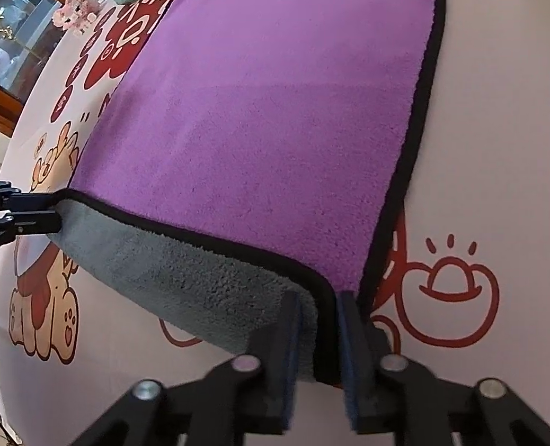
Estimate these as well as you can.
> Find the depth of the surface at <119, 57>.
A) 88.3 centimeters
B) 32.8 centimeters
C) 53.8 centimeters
B
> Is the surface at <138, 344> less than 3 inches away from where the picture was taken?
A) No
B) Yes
A
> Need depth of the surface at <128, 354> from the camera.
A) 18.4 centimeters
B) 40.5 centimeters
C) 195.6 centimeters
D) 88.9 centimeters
A
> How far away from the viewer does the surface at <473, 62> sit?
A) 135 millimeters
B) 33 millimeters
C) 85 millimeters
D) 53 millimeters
A
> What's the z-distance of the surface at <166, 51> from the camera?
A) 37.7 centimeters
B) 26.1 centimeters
B
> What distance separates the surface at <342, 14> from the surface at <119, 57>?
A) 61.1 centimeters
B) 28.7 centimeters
B
